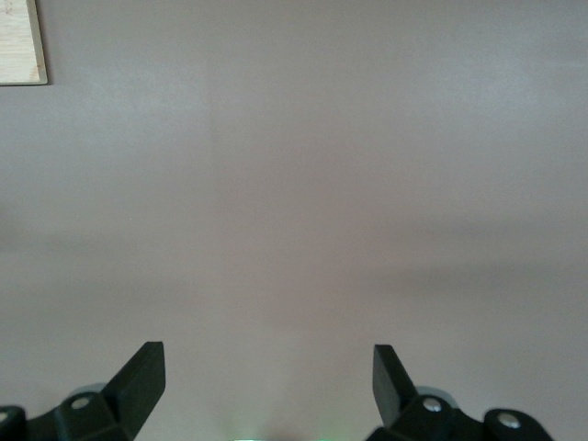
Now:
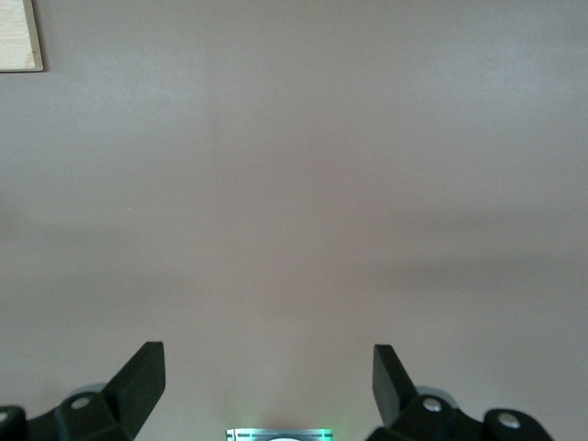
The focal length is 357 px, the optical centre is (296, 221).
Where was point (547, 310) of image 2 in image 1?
[546, 321]
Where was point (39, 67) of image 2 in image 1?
[44, 80]
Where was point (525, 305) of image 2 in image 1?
[524, 315]
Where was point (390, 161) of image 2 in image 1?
[389, 172]
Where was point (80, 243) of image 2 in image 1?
[81, 253]
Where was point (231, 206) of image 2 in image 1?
[231, 216]
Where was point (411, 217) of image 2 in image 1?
[409, 227]
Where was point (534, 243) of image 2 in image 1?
[532, 254]
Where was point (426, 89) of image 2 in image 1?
[424, 102]
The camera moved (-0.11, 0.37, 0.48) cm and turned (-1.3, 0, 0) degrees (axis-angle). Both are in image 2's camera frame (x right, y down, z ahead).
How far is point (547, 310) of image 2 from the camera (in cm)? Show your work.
Match in image 1: (546, 321)
Lens distortion: small
With the camera's turn undone = (546, 321) rotated by (1.3, 0, 0) degrees = (544, 312)
Disparity in x = 544 - 547 = -3 px, too small to triangulate
Estimated depth ≈ 57.7 cm
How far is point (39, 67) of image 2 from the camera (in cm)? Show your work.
Match in image 1: (44, 80)
Lens distortion: small
With the camera's turn undone = (44, 80) rotated by (1.3, 0, 0) degrees = (42, 71)
Disparity in y = 71 - 67 = 4 px, too small to triangulate
Estimated depth ≈ 50.6 cm
